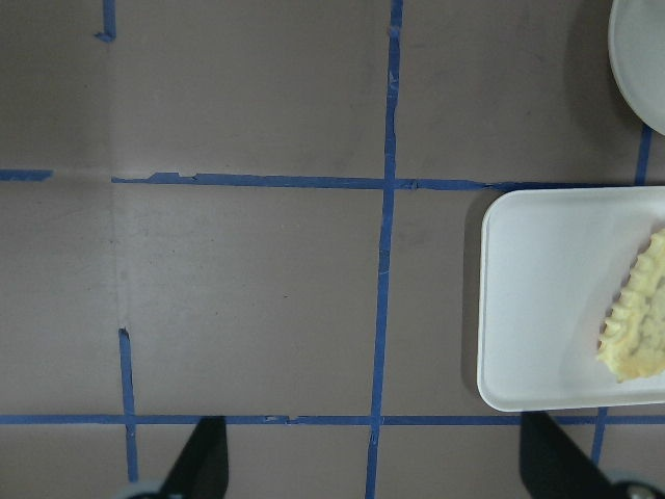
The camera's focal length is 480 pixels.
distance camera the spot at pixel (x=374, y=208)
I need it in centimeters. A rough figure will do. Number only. 45
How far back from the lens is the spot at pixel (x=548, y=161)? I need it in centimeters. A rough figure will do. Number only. 44
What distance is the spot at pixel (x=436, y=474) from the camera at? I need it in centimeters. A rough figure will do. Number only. 51
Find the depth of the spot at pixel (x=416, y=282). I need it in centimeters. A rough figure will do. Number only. 46
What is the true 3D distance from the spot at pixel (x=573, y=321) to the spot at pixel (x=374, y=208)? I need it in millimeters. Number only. 230
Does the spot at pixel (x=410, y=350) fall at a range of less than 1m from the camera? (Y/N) Y
